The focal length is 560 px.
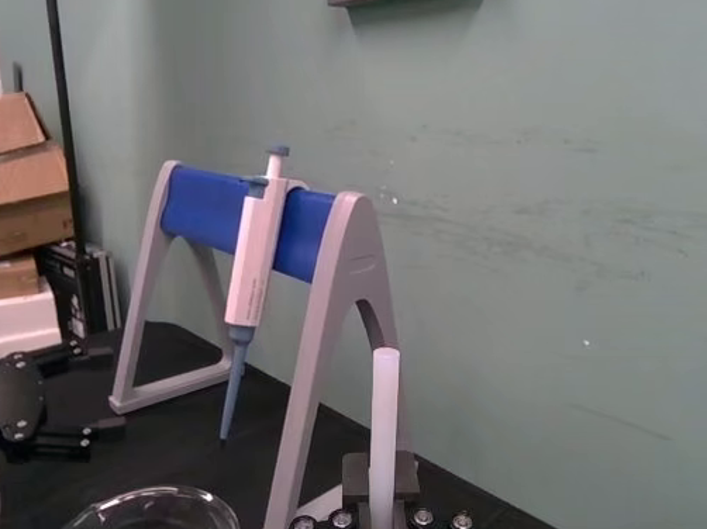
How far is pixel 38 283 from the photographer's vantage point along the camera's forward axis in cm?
169.9

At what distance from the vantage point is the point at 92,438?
1.281 ft

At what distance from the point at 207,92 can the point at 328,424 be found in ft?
2.679

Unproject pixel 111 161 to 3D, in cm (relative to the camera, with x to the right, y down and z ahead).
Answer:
(-68.3, -29.3, 155.3)

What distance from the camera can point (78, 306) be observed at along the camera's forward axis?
5.309 ft

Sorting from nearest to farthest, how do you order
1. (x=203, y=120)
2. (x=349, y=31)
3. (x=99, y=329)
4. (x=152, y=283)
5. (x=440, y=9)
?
(x=152, y=283) → (x=440, y=9) → (x=349, y=31) → (x=203, y=120) → (x=99, y=329)

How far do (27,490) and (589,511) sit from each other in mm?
651

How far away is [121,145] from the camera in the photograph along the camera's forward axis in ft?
4.892

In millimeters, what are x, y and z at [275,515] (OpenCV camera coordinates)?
(-60, 191, 417)

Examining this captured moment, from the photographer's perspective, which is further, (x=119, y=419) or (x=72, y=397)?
(x=72, y=397)

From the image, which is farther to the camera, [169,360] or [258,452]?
[169,360]

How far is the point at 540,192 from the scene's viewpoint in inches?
26.98

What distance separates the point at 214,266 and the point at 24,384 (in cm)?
27.8

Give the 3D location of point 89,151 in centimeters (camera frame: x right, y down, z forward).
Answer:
(-79.7, -34.2, 165.6)

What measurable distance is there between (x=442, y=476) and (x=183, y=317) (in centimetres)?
106.9

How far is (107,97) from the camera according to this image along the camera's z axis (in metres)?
1.500

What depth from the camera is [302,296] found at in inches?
41.95

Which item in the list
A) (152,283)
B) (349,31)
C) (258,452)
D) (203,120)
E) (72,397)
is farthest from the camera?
(203,120)

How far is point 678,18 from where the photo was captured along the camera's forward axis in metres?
0.554

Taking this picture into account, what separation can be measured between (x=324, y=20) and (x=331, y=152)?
208 millimetres

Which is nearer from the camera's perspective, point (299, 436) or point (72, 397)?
point (299, 436)

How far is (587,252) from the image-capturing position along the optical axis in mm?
658

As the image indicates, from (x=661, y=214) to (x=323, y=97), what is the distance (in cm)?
54.7
